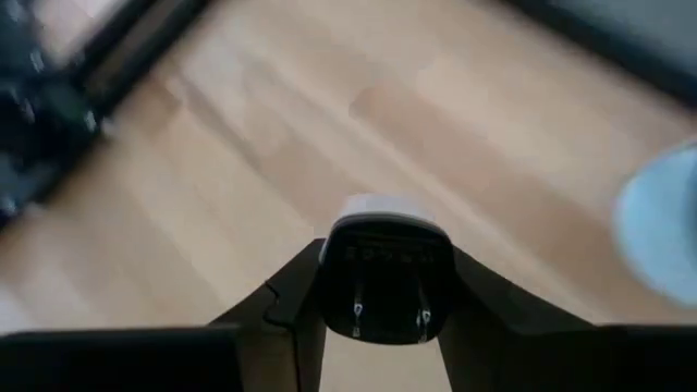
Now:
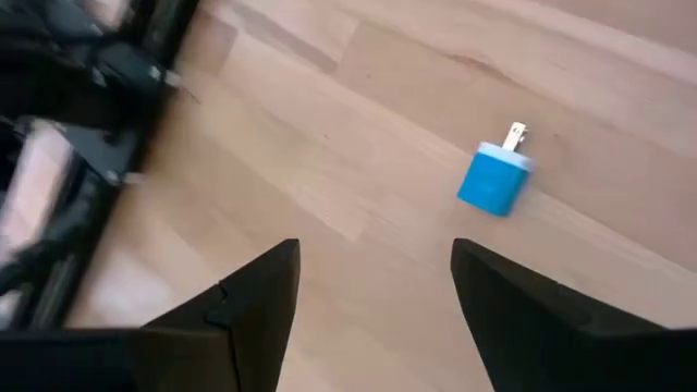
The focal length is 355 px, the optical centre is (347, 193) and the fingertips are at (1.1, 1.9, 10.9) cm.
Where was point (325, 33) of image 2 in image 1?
[259, 132]
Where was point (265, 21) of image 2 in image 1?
[209, 105]
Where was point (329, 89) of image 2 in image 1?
[251, 181]
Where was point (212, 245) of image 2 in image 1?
[104, 298]
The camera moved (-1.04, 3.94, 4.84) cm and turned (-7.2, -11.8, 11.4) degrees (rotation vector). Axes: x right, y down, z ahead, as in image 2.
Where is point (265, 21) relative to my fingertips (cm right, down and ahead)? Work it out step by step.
In image 1: (209, 105)
Lens distortion: small
With the camera's turn undone = (209, 105) rotated by (7.2, 11.8, -11.4) degrees = (266, 85)
Disparity in y = 85 - 21 = 64 px
Pixels from centre = 85 - 193 = -108 px
Depth = (focal length * move down - pixels from centre * move ahead) / disparity = (355 * 3.94 - (-108) * 4.84) / 64 = (1398.7 - (-522.72)) / 64 = 1921.42 / 64 = 30.0 cm
Right of the camera ~ -7.0 cm
Down from the camera ~ -14.7 cm
Offset = (right, down, depth) - fingertips = (-7.0, -14.7, 30.0) - (1.1, 1.9, 10.9) = (-8.1, -16.6, 19.1) cm
Would closing now pinch that exact spot? no
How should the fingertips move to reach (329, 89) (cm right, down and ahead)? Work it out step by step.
In image 1: (251, 181)
Lens distortion: small
With the camera's turn undone = (251, 181) rotated by (7.2, 11.8, -11.4) degrees = (321, 149)
Disparity in y = 149 - 89 = 60 px
Pixels from centre = 149 - 193 = -44 px
Depth = (focal length * move down - pixels from centre * move ahead) / disparity = (355 * 3.94 - (-44) * 4.84) / 60 = (1398.7 - (-212.96)) / 60 = 1611.66 / 60 = 26.9 cm
Right of the camera = (x - centre x) * depth / focal length = (329 - 347) * 26.9 / 355 = -1.4 cm
Down from the camera = (y - centre y) * depth / focal length = (89 - 193) * 26.9 / 355 = -7.9 cm
Offset = (right, down, depth) - fingertips = (-1.4, -7.9, 26.9) - (1.1, 1.9, 10.9) = (-2.5, -9.8, 16.0) cm
Would closing now pinch that exact spot? no
